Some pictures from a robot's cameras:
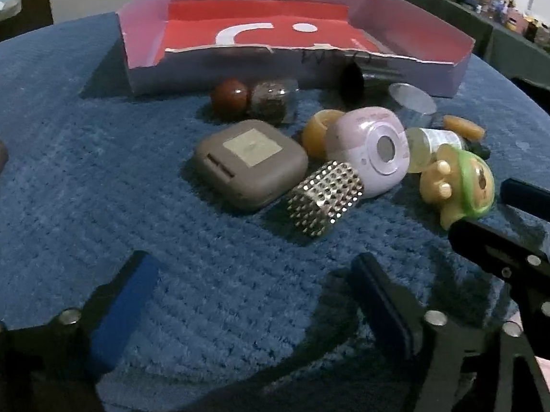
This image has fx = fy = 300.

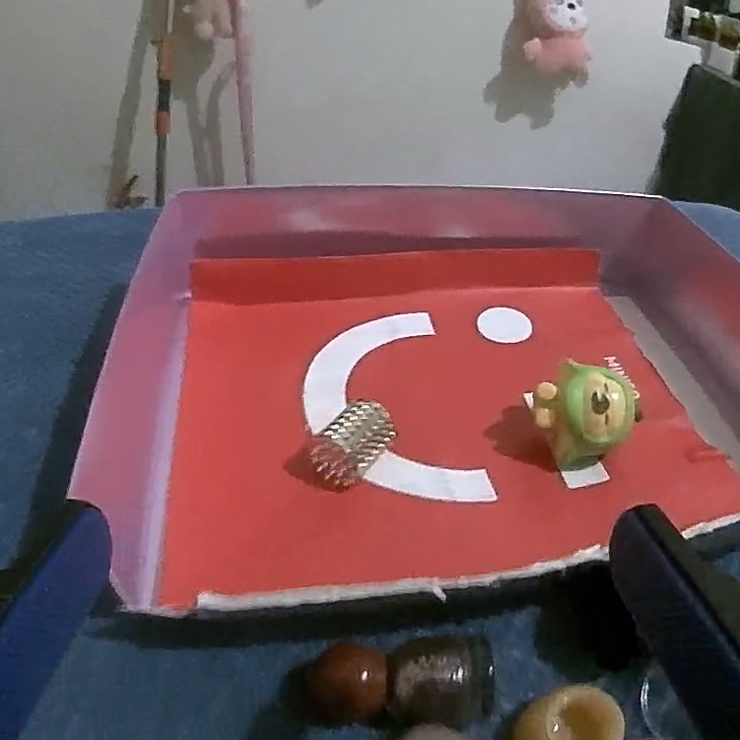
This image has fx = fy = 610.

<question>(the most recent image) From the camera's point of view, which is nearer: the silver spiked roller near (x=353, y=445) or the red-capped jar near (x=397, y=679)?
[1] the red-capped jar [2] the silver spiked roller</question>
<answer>[1] the red-capped jar</answer>
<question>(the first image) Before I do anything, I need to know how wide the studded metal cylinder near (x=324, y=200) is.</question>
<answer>2.4 cm</answer>
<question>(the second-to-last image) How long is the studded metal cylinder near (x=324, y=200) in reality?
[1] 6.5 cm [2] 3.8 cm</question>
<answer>[2] 3.8 cm</answer>
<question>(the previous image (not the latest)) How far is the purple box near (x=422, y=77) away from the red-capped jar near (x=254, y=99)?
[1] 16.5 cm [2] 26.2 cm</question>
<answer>[1] 16.5 cm</answer>
